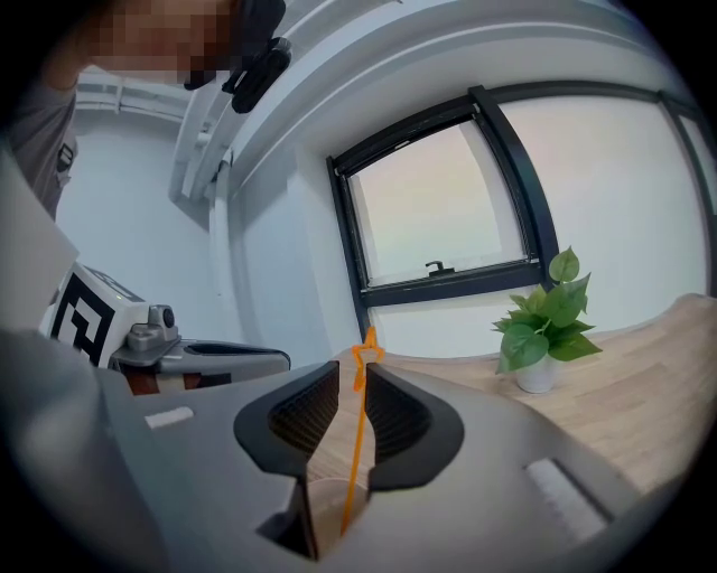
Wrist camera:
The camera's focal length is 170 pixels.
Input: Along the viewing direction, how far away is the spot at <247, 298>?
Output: 1139 mm
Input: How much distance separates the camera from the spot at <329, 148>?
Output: 798 mm
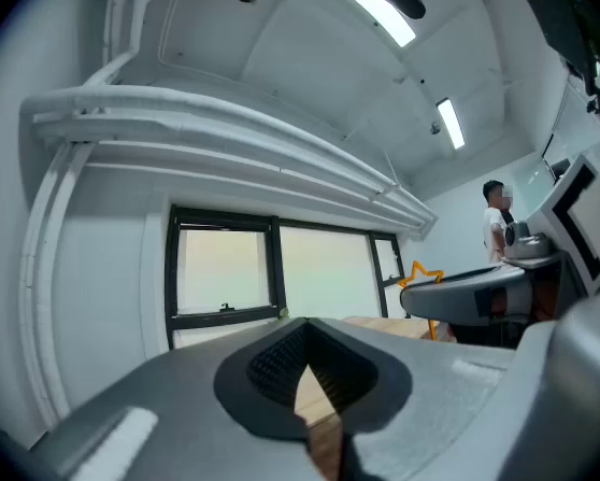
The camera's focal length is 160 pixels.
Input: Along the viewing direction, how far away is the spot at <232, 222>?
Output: 1319 mm
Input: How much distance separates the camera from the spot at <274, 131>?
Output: 835 mm
